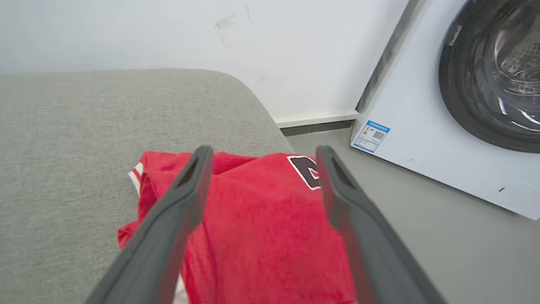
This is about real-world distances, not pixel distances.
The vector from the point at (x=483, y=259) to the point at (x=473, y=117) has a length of 0.380 m.
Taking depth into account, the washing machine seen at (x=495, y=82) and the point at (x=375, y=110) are 0.282 m apart.
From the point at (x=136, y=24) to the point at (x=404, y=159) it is 0.825 m.
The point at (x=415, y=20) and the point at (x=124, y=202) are 0.706 m apart.
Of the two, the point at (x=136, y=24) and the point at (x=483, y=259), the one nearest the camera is the point at (x=136, y=24).
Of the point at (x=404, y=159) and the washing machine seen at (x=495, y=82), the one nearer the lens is the washing machine seen at (x=495, y=82).
